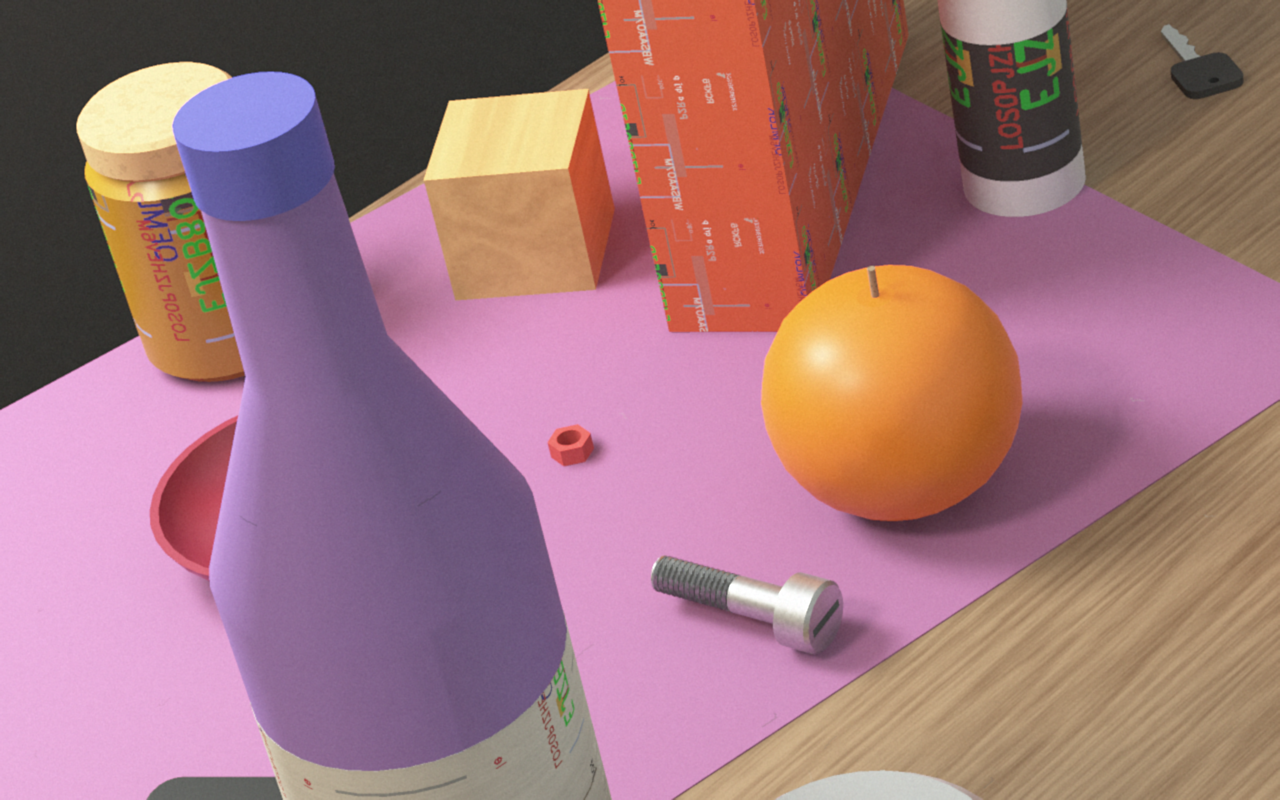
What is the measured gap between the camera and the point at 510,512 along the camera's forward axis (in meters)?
0.674

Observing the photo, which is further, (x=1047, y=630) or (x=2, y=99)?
(x=2, y=99)

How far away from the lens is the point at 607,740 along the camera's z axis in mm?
895

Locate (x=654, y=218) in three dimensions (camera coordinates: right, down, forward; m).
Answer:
(0.005, -0.062, 1.026)

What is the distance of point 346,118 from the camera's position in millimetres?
1605

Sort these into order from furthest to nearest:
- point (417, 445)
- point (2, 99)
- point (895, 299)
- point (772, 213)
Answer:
point (2, 99) → point (772, 213) → point (895, 299) → point (417, 445)

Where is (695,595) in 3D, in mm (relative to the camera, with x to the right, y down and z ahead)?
(17, 60, 922)

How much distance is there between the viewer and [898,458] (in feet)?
2.980

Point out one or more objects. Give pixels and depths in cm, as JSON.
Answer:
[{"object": "key", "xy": [1201, 69], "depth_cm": 112.6}, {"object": "cube", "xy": [520, 195], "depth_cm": 106.5}]

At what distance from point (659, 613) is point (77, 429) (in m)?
0.253

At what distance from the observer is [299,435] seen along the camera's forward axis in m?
0.648

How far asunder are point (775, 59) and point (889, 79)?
17.3 centimetres

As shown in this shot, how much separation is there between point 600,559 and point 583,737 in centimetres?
25.1

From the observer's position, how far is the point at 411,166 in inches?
64.92

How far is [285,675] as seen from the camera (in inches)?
26.35

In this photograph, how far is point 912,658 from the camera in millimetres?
901

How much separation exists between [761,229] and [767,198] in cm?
1.3

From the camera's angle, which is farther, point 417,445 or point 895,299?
point 895,299
